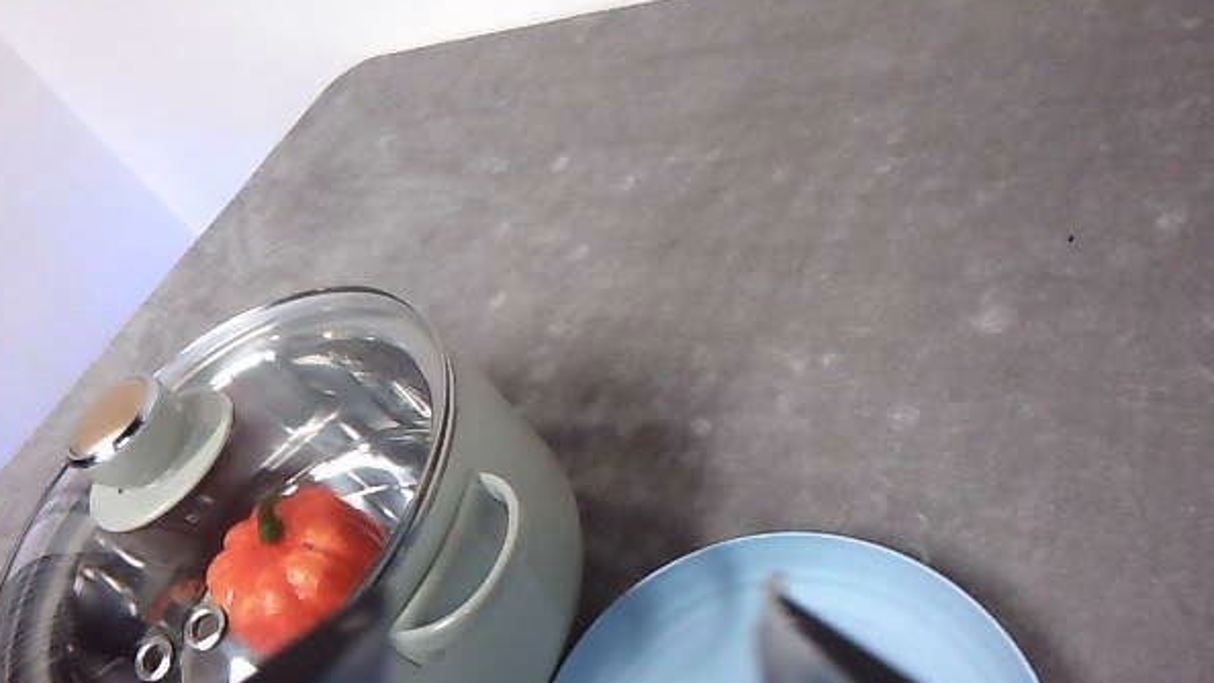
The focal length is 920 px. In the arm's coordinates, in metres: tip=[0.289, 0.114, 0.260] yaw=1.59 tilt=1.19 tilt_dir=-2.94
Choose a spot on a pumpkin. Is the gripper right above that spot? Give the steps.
Pumpkin: at (293, 563)
Going straight down, the gripper lands: below the image
Gap right in the image ≈ -0.196 m
Gap up in the image ≈ 0.167 m
Image right, in the arm's axes = (cos(yaw), sin(yaw)) = (cos(1.59), sin(1.59)) = (-0.019, 1.000)
Image up, in the arm's axes = (-sin(yaw), cos(yaw)) = (-1.000, -0.019)
Move = gap right * image right + gap up * image up = -0.196 * (-0.019, 1.000) + 0.167 * (-1.000, -0.019) = (-0.163, -0.199) m
Goal = tip + move = (0.289, 0.114) + (-0.163, -0.199) = (0.126, -0.085) m
Length of the move = sqrt((-0.163)^2 + (-0.199)^2) = 0.257 m
Lined up (within 0.02 m)? 0.257 >= 0.02, so no
